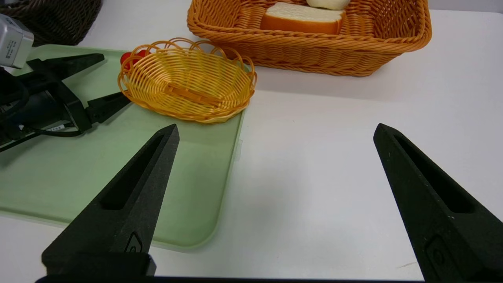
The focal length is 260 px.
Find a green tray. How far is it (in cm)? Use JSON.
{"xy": [56, 169], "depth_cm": 33.3}
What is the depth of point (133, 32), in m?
0.45
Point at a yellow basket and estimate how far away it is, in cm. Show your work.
Pixel: (184, 81)
Edge pixels: (123, 61), (252, 95)
Span in the image = √((252 − 123)² + (95 − 61)²) = 133 px
Physical span ≈ 18.1 cm
Distance = focal length × physical span ÷ span in the image = 260 × 18.1 ÷ 133 = 35.4 cm
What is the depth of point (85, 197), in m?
0.31
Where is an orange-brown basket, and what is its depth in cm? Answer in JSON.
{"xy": [386, 26], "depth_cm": 37.1}
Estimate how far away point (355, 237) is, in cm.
27.4
